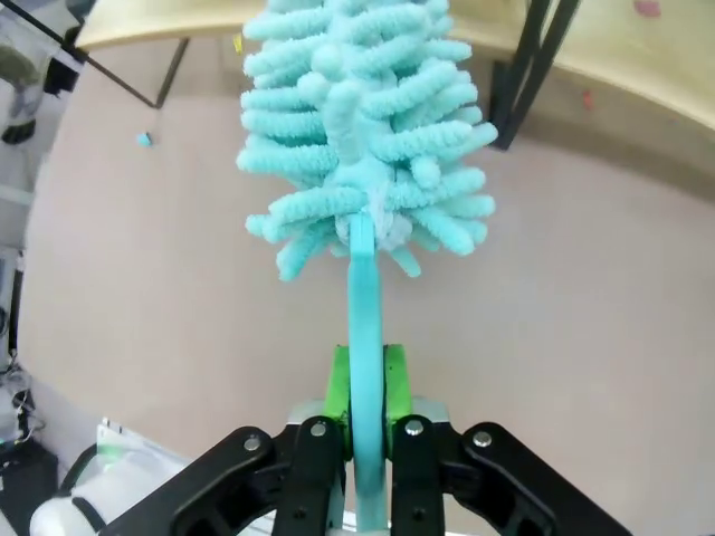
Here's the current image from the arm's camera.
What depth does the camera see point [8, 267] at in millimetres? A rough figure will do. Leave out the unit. 1420
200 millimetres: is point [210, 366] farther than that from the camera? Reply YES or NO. YES
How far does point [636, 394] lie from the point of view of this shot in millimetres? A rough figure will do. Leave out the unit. 339
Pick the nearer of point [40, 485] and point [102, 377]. point [102, 377]
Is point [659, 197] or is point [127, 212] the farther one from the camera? point [127, 212]
